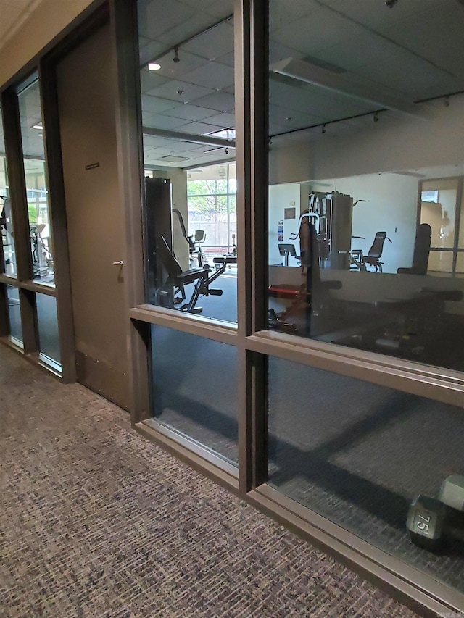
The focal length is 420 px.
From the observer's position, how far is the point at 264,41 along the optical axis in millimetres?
1852

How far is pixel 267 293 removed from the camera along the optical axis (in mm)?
2037

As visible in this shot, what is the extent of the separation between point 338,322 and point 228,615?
4637 mm

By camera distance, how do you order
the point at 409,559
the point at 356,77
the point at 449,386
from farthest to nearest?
the point at 356,77
the point at 409,559
the point at 449,386

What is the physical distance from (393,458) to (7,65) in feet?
15.8

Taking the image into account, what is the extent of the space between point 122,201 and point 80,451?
1611 millimetres

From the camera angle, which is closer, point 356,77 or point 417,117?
point 356,77

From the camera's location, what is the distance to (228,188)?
2.24 m

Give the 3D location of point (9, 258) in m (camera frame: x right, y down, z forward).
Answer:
(-2.67, -0.61, 5.01)

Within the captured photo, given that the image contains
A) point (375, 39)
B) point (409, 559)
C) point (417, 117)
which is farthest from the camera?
point (417, 117)

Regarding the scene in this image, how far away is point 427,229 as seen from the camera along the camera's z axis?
676cm

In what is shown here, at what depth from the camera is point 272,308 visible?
2.07m

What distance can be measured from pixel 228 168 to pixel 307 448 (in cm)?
179

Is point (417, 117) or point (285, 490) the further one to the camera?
point (417, 117)

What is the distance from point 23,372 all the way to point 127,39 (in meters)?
3.16

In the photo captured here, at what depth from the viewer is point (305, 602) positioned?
5.01 feet

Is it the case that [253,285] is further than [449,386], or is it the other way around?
[253,285]

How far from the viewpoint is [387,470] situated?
2402 millimetres

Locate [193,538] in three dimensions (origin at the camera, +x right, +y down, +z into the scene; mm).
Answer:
(-172, 1022, 1857)

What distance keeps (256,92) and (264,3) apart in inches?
14.1

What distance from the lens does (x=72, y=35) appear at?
9.95ft

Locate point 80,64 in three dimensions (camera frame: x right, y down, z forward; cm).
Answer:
(-114, -184, 314)

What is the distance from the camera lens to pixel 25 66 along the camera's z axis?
3.68 meters
